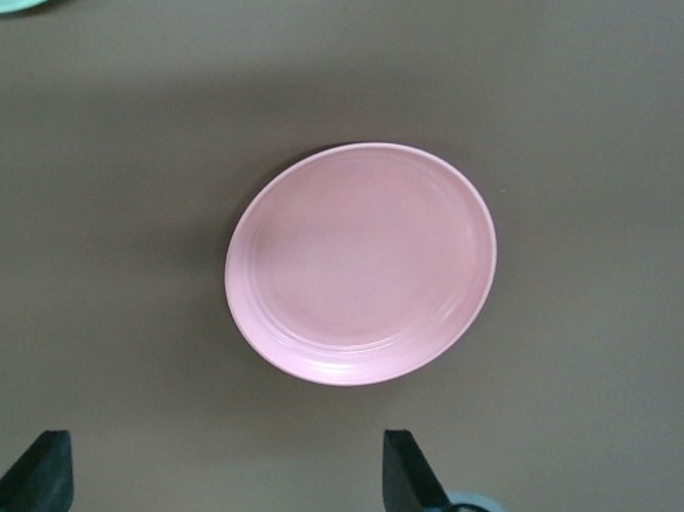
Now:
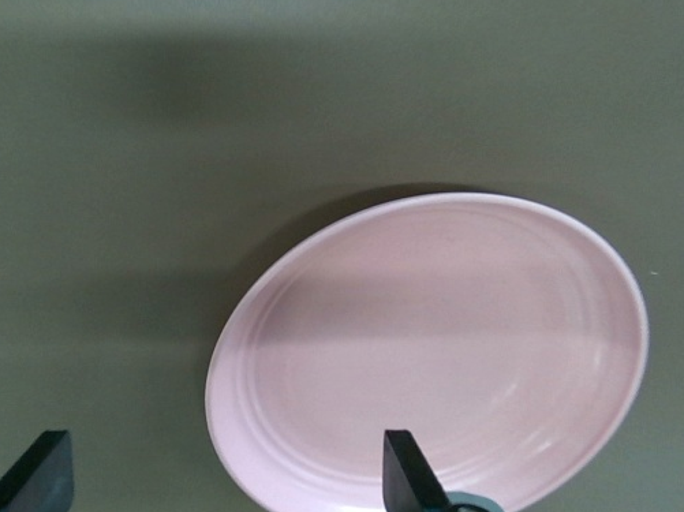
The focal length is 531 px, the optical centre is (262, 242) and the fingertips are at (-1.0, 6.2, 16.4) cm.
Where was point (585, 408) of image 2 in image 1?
[470, 285]
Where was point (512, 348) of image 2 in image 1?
[420, 248]
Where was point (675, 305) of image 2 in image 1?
[521, 216]
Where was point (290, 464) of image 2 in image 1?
[288, 340]
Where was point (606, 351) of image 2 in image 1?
[476, 248]
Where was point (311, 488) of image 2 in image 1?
[308, 355]
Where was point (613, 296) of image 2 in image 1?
[473, 211]
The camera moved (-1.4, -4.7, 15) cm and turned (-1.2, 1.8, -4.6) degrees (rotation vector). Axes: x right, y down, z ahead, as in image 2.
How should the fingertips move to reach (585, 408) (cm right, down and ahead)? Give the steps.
Match in image 1: (470, 285)
Lens distortion: small
With the camera's turn undone = (470, 285) rotated by (1.2, -1.8, 4.6) degrees = (447, 289)
Shift in x = 447 − 585 = -138 px
Pixels from centre = 447 − 262 = 185 px
Depth = (focal length × move right − pixels from centre × move ahead) ÷ shift = (531 × (-1.4) − 185 × 15) ÷ (-138) = (-743.4 − 2775) ÷ (-138) = -3518.4 ÷ (-138) = 25.5 cm
Right of the camera ≈ 15.7 cm
Down from the camera ≈ 8.1 cm
Offset = (right, down, depth) − fingertips = (15.7, 8.1, 25.5) − (-1.0, 6.2, 16.4) = (16.7, 1.9, 9.1) cm
Would the fingertips close on that exact spot? no
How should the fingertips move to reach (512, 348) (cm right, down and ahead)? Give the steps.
Match in image 1: (420, 248)
Lens distortion: small
With the camera's turn undone = (420, 248) rotated by (1.2, -1.8, 4.6) degrees = (401, 249)
Shift in x = 401 − 512 = -111 px
Pixels from centre = 401 − 262 = 139 px
Depth = (focal length × move right − pixels from centre × move ahead) ÷ shift = (531 × (-1.4) − 139 × 15) ÷ (-111) = (-743.4 − 2085) ÷ (-111) = -2828.4 ÷ (-111) = 25.5 cm
Right of the camera ≈ 12.1 cm
Down from the camera ≈ 5.2 cm
Offset = (right, down, depth) − fingertips = (12.1, 5.2, 25.5) − (-1.0, 6.2, 16.4) = (13.1, -1.0, 9.1) cm
Would the fingertips close on that exact spot? no
